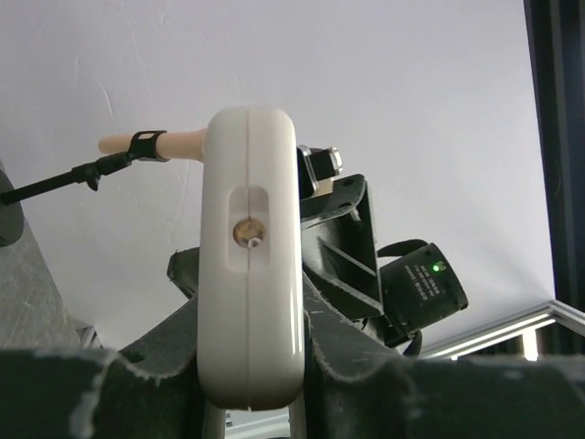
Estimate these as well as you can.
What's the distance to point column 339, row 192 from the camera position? Somewhere near 0.277 m.
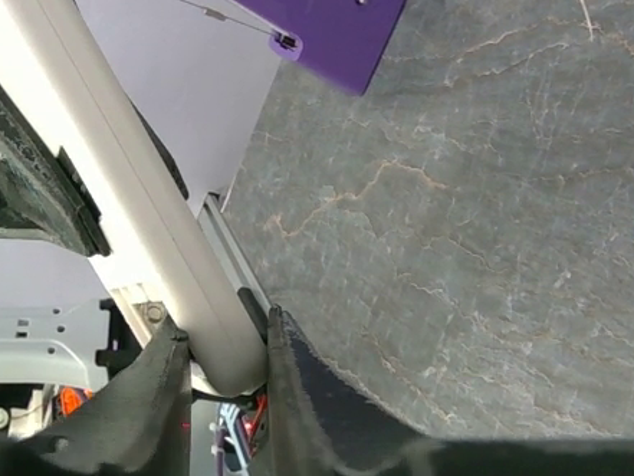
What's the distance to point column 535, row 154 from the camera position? Somewhere near 0.362 m.
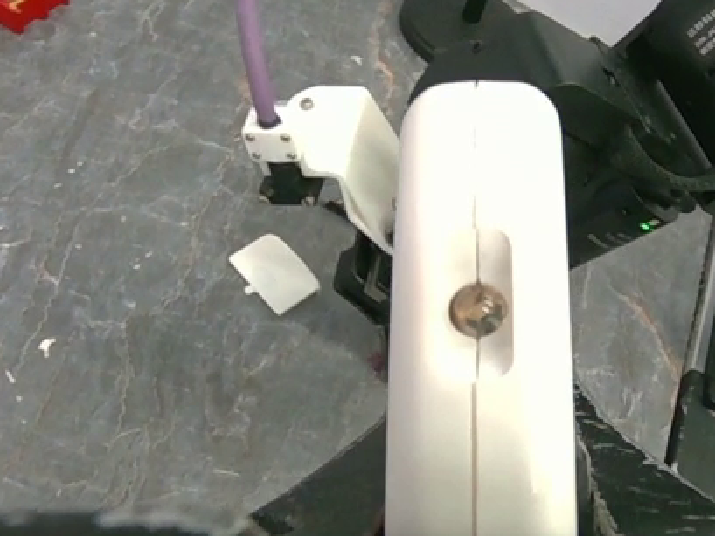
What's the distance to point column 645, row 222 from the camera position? Somewhere near 0.290 m.
